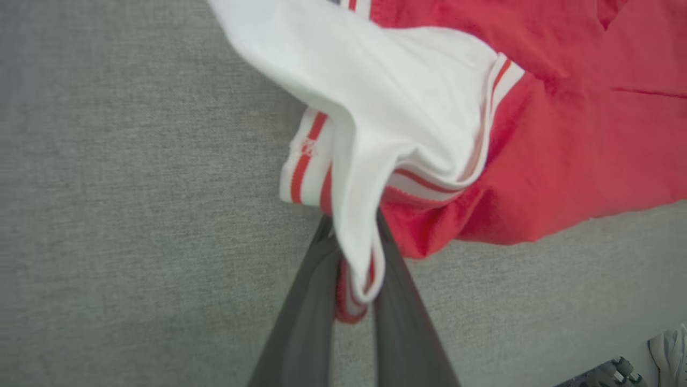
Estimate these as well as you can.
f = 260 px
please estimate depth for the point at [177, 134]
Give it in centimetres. 11.0 centimetres.
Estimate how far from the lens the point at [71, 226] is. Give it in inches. 3.9 inches.
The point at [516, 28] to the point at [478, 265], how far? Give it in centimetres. 13.6 centimetres.
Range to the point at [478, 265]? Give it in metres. 0.140 metres.
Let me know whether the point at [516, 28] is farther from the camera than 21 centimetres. No.
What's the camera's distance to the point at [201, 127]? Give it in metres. 0.113 metres.
